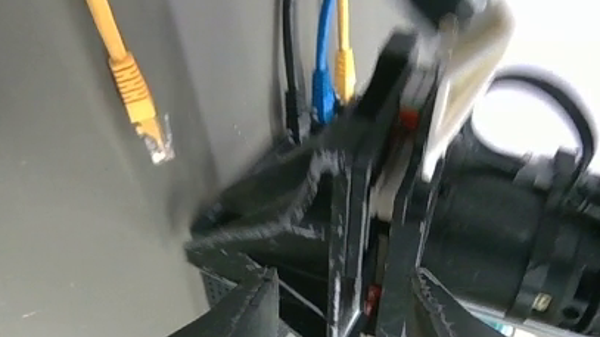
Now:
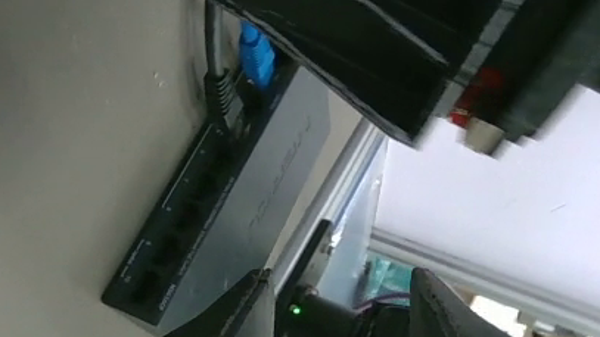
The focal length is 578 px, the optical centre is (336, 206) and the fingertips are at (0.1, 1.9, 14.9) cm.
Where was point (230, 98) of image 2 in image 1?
[299, 125]
